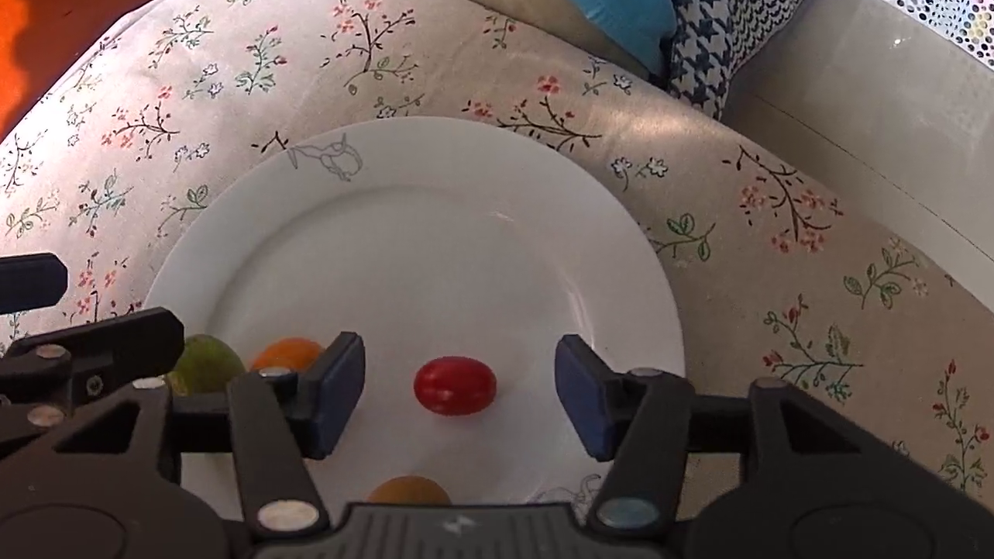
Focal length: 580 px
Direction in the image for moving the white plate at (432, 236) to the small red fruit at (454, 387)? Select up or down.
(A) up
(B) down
(B)
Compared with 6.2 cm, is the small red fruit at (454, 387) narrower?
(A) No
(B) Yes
(B)
